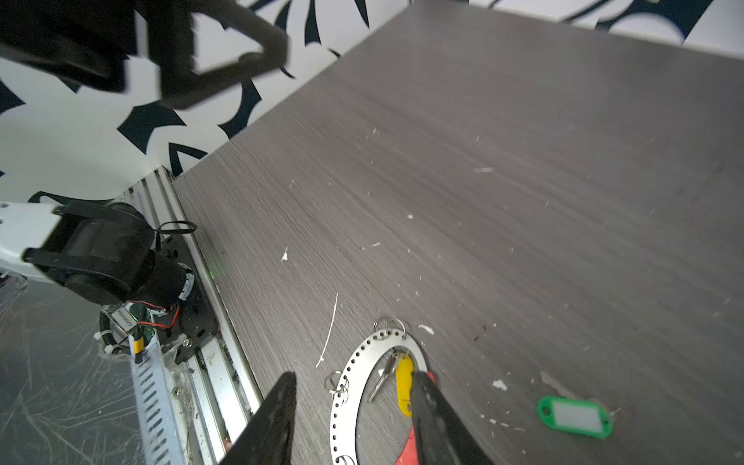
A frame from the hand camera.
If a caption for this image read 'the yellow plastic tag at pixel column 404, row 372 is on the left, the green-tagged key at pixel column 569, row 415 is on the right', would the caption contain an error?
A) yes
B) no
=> B
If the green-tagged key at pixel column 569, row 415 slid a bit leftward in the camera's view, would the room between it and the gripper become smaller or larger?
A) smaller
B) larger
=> A
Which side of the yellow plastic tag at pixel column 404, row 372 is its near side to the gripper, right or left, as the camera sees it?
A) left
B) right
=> A
